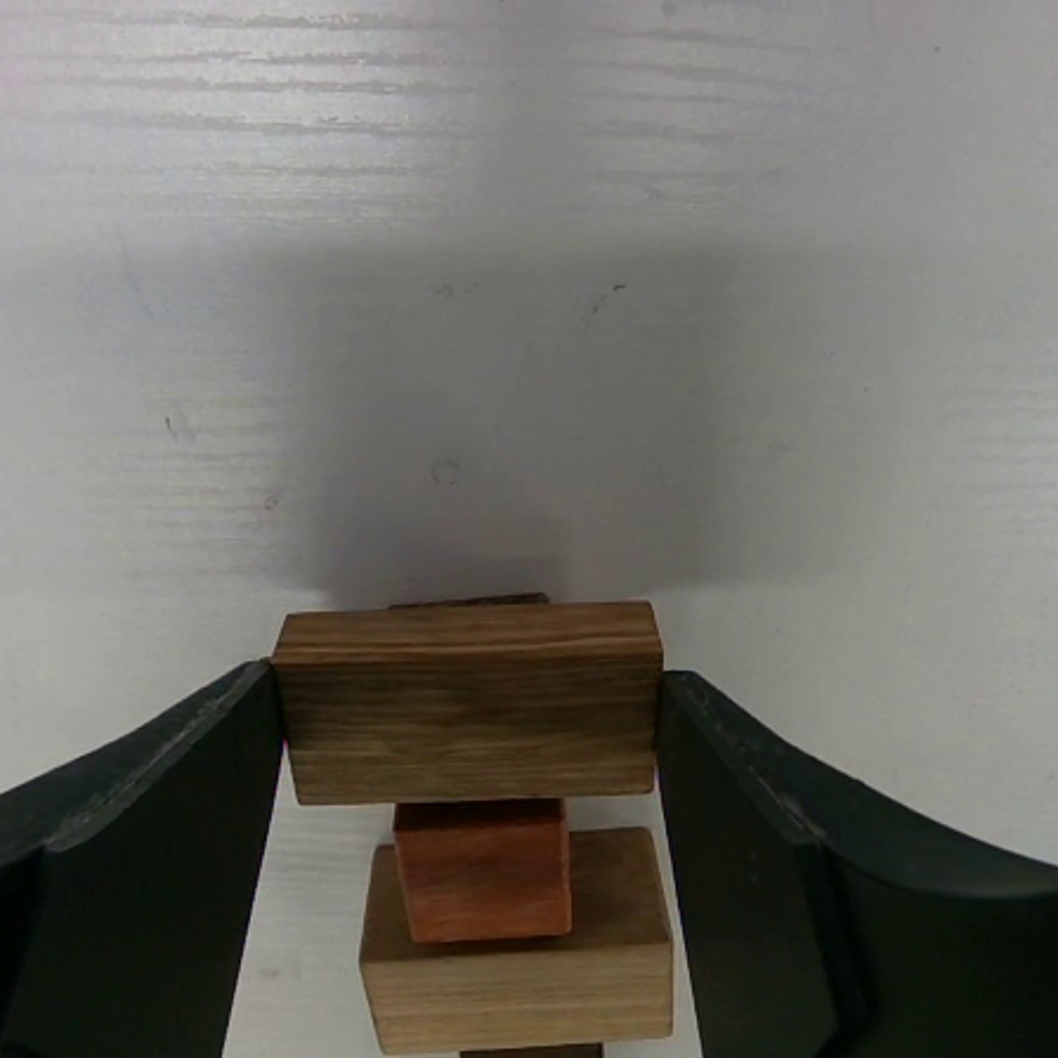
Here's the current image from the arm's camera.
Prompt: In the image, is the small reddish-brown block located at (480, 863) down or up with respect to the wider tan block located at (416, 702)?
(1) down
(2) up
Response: 1

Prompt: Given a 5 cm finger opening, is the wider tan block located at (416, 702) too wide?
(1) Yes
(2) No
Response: 2

